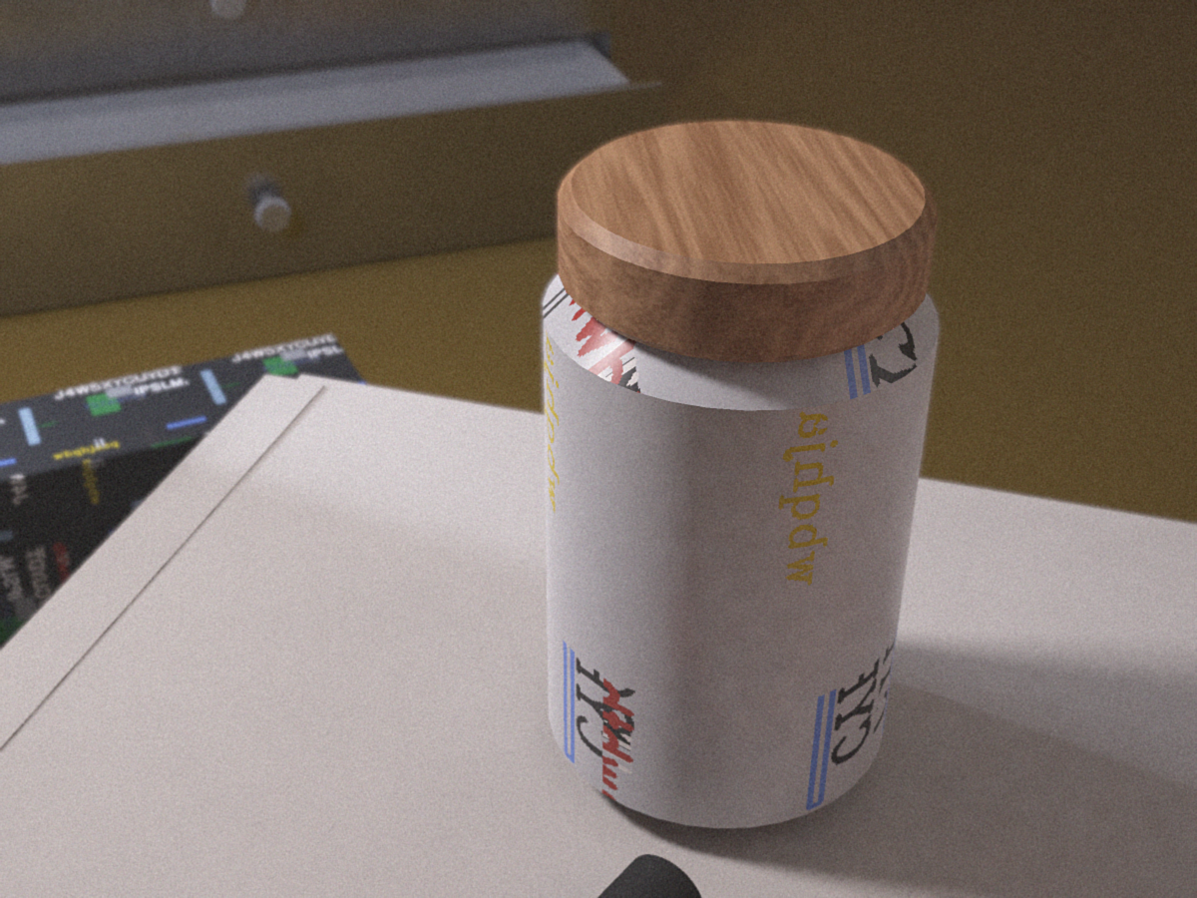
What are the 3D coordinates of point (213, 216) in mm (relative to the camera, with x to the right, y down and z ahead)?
(-314, -190, 1296)

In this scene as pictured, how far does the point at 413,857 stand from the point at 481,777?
0.069ft

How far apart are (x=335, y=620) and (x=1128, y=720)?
0.499 feet

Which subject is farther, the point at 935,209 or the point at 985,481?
the point at 985,481

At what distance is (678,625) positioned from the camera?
23.9 centimetres

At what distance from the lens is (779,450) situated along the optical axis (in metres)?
0.220

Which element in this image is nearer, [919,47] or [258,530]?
[258,530]

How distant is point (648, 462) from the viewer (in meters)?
0.226

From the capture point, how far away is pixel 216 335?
4.151ft

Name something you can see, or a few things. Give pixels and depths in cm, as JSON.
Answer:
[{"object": "jar", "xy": [732, 462], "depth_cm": 22.1}]

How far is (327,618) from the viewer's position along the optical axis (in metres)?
0.315

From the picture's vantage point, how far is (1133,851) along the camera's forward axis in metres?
0.264

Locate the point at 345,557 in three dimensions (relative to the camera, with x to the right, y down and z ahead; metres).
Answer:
(-0.053, 0.023, 0.332)

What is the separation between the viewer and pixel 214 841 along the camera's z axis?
10.43 inches

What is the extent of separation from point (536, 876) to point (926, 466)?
2.916 ft

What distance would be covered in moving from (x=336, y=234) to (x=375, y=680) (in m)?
1.081

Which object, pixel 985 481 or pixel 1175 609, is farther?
pixel 985 481

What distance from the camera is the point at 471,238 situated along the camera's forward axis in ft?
4.550
